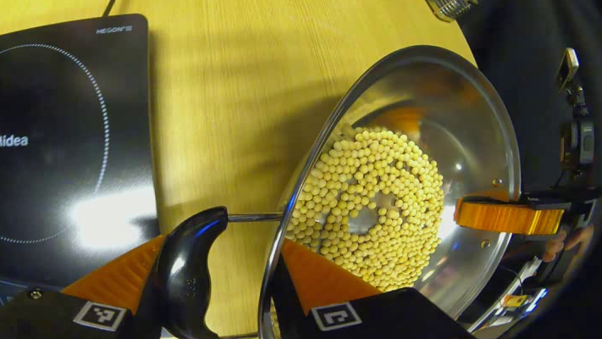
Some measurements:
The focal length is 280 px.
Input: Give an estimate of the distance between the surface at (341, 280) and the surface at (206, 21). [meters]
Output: Roughly 0.270 meters.
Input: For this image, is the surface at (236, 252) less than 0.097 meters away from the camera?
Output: No.
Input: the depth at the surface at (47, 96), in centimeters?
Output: Roughly 12.4 centimeters.
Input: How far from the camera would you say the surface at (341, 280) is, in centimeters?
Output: Roughly 10.6 centimeters.
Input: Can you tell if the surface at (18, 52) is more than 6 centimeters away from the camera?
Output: Yes.
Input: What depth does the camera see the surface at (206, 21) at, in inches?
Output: Roughly 8.6 inches.
